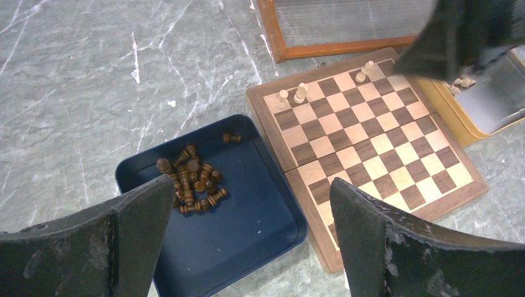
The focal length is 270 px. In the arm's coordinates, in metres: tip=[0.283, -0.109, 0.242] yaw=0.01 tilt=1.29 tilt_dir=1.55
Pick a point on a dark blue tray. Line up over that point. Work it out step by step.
Dark blue tray: at (223, 241)
Going straight down, the gripper lands at: (235, 229)
Gap right in the image ≈ -0.014 m
Gap up in the image ≈ -0.017 m
Image right, in the arm's axes = (cos(yaw), sin(yaw)) = (cos(0.01), sin(0.01)) = (1.000, 0.010)
Image up, in the arm's axes = (-sin(yaw), cos(yaw)) = (-0.010, 1.000)
Move = gap right × image right + gap up × image up = -0.014 × (1.000, 0.010) + (-0.017) × (-0.010, 1.000) = (-0.014, -0.017) m
New position = tip + move = (0.283, -0.109) + (-0.014, -0.017) = (0.269, -0.126) m
Distance to move = √((-0.014)² + (-0.017)²) = 0.022 m
Lined up before the move (within 0.02 m)? 0.022 ≥ 0.02, so no
